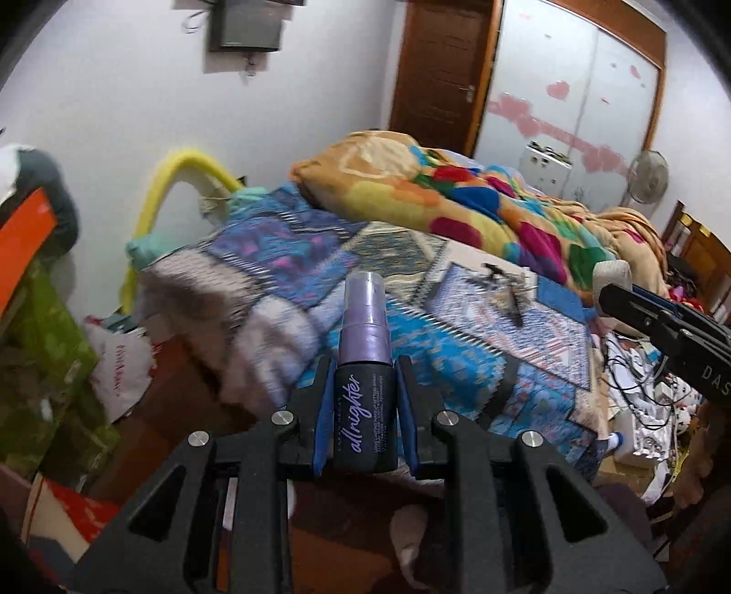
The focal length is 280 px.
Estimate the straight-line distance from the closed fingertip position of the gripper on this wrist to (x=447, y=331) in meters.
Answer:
0.308

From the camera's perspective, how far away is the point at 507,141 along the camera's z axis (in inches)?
70.30

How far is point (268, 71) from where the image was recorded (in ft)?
3.402

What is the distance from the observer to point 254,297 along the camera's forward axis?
1.241 feet

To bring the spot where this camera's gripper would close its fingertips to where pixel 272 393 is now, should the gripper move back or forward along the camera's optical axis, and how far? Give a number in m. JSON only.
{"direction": "forward", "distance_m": 0.246}

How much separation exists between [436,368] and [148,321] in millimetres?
582

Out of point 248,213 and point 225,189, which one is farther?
point 225,189

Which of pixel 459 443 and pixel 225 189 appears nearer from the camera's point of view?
pixel 459 443

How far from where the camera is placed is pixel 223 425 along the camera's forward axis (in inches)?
26.54

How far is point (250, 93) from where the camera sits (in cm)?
102.0

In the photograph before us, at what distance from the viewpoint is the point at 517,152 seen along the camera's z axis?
1.804 m

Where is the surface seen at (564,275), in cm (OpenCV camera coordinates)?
(49.8, -5.0, 57.6)

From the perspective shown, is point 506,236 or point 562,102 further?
point 562,102

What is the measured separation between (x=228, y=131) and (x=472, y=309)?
1.280m

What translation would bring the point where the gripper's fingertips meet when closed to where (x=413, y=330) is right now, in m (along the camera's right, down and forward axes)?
(0.068, 0.017, 0.275)

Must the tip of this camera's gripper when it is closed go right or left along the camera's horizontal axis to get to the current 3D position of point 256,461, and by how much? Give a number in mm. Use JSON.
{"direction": "left", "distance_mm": 28}

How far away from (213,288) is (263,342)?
115 mm

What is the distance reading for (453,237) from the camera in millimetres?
648

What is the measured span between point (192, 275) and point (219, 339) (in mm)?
117

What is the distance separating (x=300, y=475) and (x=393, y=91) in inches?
125.93

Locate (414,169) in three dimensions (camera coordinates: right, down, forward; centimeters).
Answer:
(14.6, -38.4, 78.4)

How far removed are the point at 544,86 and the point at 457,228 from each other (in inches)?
78.19

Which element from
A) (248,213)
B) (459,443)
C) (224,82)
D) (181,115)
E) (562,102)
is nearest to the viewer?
(459,443)

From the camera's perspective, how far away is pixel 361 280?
0.130 metres

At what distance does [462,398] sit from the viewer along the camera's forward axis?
0.369m

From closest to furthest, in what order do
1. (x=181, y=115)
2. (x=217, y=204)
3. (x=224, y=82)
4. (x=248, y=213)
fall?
(x=248, y=213) → (x=181, y=115) → (x=224, y=82) → (x=217, y=204)

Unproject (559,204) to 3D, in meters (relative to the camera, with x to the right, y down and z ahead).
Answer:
(0.849, -0.401, 0.974)
